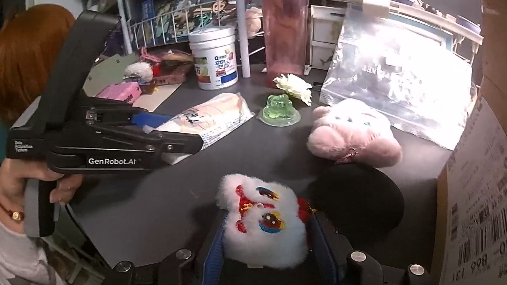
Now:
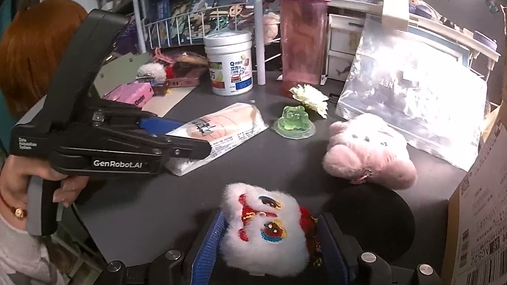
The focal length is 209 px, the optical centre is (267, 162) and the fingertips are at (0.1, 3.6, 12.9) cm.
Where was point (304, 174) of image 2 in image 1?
[291, 159]
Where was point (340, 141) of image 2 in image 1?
[323, 123]
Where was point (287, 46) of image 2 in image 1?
[270, 39]
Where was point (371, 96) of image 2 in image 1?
[355, 83]
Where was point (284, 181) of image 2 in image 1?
[272, 166]
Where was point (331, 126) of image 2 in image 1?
[314, 111]
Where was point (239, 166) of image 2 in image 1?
[229, 153]
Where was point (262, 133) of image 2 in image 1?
[249, 121]
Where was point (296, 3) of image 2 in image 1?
out of view
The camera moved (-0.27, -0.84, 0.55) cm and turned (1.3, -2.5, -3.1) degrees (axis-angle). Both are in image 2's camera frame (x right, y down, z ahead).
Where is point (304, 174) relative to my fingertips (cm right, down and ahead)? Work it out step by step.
Match in image 1: (291, 159)
Lens distortion: small
Without the rotation = (291, 159) rotated by (-1.3, 2.5, 3.1) degrees = (300, 165)
Shift in y = 165 - 174 = -9 px, too small to triangulate
Depth by eye ≈ 18.2 cm
Right of the camera = (x - centre x) · depth / focal length = (304 - 267) · 18.2 / 209 = 3.2 cm
Down from the camera = (y - centre y) · depth / focal length = (174 - 162) · 18.2 / 209 = 1.0 cm
Offset = (right, down, depth) - fingertips = (3.2, 1.0, 18.2) - (0.1, 3.6, 12.9) = (3.1, -2.6, 5.3) cm
Between the fingers? no
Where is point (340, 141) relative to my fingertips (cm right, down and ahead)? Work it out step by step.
Match in image 1: (323, 123)
Lens distortion: small
Without the rotation = (323, 123) rotated by (-1.3, 2.5, 3.1) degrees = (335, 131)
Shift in y = 131 - 141 = -10 px
Pixels from centre = 131 - 162 = -31 px
Depth = (focal length · move down - pixels from centre · move ahead) / shift = (209 · (-0.84) - (-31) · 0.55) / (-10) = (-175.56 - (-17.05)) / (-10) = -158.51 / (-10) = 15.9 cm
Right of the camera ≈ 5.8 cm
Down from the camera ≈ -1.7 cm
Offset = (right, down, depth) - fingertips = (5.8, -1.7, 15.9) - (0.1, 3.6, 12.9) = (5.7, -5.3, 3.0) cm
Between the fingers? no
